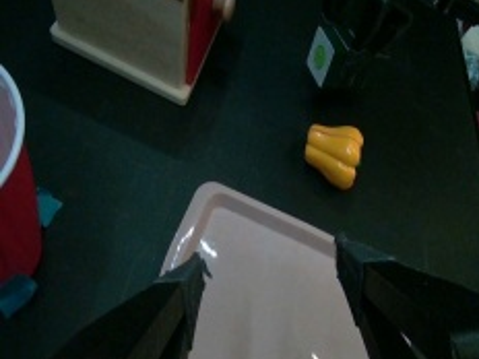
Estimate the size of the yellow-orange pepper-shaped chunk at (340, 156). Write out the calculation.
True size ≈ 5.6 cm
Endpoints: (307, 152), (360, 159)
Apparent size = √((360 − 307)² + (159 − 152)²) = 53 px
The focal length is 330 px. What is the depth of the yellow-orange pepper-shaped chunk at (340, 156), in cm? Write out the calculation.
Depth = focal length × true size ÷ apparent size = 330 × 5.6 ÷ 53 = 34.9 cm
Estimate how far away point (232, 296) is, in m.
0.288
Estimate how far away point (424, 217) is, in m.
0.383
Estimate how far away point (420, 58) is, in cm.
50.3
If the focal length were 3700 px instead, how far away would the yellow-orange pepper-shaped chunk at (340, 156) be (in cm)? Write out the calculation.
Depth = focal length × true size ÷ apparent size = 3700 × 5.6 ÷ 53 = 390.9 cm
